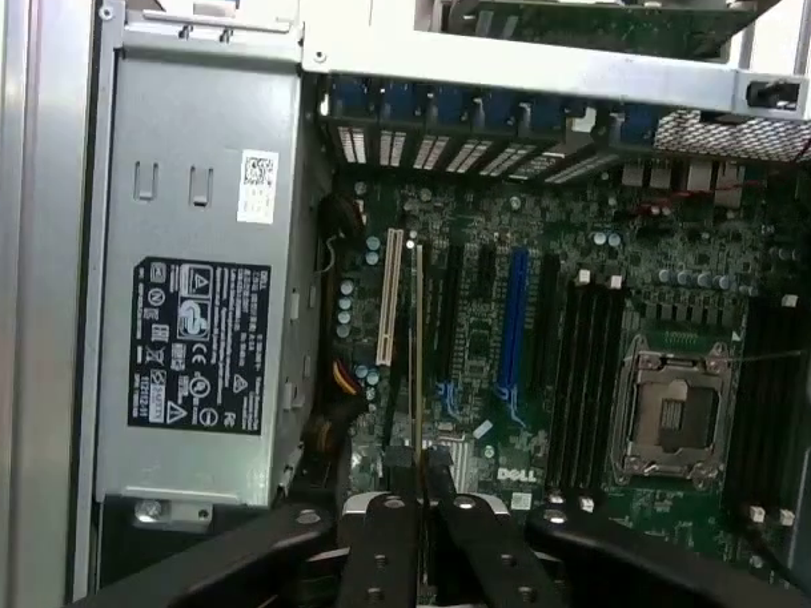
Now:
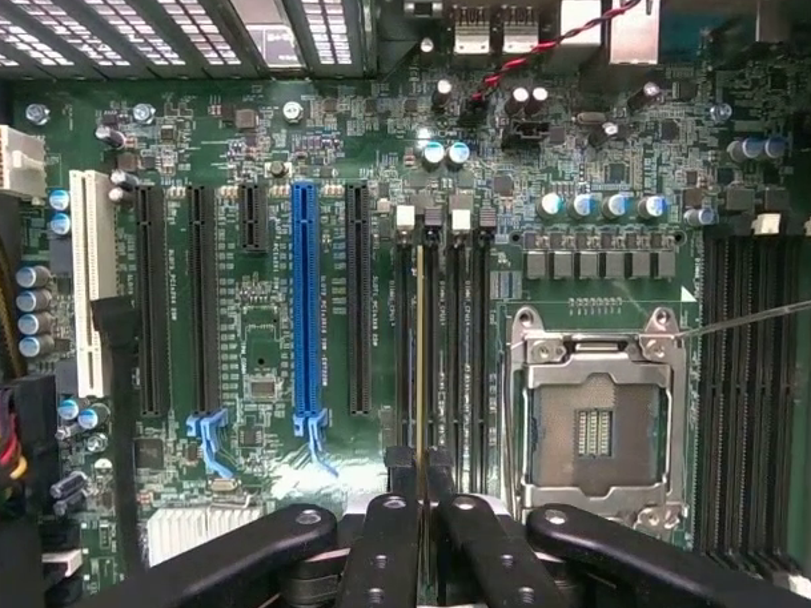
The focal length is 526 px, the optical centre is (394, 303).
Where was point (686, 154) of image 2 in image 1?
[744, 252]
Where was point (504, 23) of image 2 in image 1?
[651, 169]
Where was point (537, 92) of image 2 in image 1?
[664, 209]
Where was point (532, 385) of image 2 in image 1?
[639, 381]
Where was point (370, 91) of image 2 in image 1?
[562, 195]
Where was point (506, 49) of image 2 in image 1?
[651, 184]
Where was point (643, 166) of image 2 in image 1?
[718, 257]
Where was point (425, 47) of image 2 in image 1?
[603, 177]
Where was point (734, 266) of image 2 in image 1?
[766, 322]
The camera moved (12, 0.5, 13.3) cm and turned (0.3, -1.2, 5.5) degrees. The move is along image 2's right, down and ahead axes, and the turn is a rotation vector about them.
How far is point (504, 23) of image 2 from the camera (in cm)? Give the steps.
In image 1: (651, 169)
Lens distortion: small
With the camera's turn undone = (651, 169) rotated by (-0.3, 1.2, -5.5) degrees = (650, 146)
Shift in x = 650 − 504 = 146 px
Pixels from centre = 650 − 394 = 256 px
Depth = (focal length × move right − pixels from centre × move ahead) / shift = (526 × 12 − 256 × 13.3) / 146 = (6312 − 3404.8) / 146 = 2907.2 / 146 = 19.9 cm
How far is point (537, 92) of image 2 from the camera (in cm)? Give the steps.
In image 1: (664, 209)
Lens distortion: small
With the camera's turn undone = (664, 209) rotated by (-0.3, 1.2, -5.5) degrees = (667, 185)
Shift in x = 667 − 537 = 130 px
Pixels from centre = 667 − 394 = 273 px
Depth = (focal length × move right − pixels from centre × move ahead) / shift = (526 × 12 − 273 × 13.3) / 130 = (6312 − 3630.9) / 130 = 2681.1 / 130 = 20.6 cm
